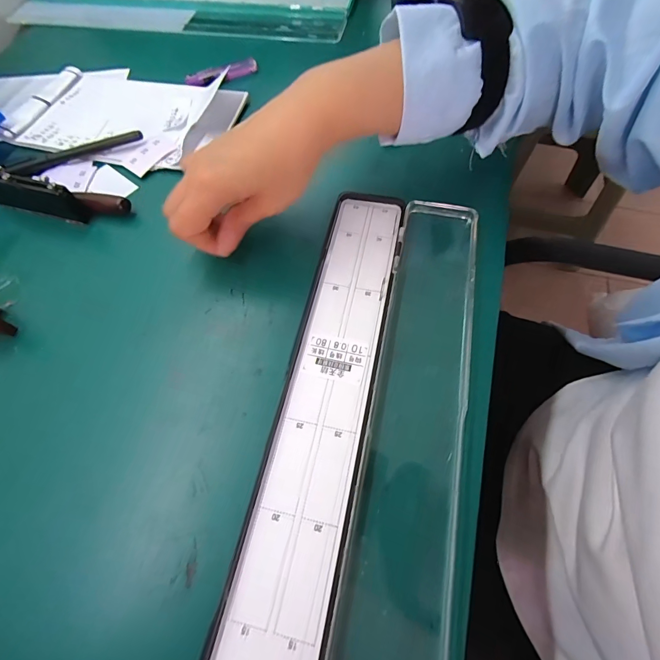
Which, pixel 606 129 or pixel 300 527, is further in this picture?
pixel 606 129

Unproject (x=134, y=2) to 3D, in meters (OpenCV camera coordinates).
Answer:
(-0.248, -0.417, 0.462)

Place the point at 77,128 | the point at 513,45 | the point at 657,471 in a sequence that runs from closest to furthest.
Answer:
1. the point at 657,471
2. the point at 513,45
3. the point at 77,128

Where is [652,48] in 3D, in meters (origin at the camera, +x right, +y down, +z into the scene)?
(0.186, -0.162, 0.203)

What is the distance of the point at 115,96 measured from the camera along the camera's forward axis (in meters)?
0.38

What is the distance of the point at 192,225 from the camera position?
25.0cm

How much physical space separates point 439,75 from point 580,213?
119.7cm

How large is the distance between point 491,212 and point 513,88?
0.379 feet

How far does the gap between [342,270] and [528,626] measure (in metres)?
0.33

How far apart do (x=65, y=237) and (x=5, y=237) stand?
51 millimetres

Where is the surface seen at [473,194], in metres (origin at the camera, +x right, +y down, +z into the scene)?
(0.133, -0.125, 0.336)

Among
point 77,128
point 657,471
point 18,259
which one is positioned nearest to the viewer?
point 657,471

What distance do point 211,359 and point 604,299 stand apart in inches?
28.48

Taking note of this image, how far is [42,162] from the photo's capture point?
0.34m

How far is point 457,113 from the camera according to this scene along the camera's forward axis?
0.24 m

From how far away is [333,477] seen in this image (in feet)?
0.71

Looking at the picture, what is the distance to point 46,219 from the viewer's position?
0.32m

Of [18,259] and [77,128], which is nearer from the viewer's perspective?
[18,259]

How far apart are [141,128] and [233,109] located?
91mm

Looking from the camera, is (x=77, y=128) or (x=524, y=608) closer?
(x=524, y=608)

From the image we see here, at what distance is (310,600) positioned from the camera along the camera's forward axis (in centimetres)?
19.2

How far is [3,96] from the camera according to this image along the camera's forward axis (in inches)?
15.79

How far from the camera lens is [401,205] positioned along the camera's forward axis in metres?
0.30
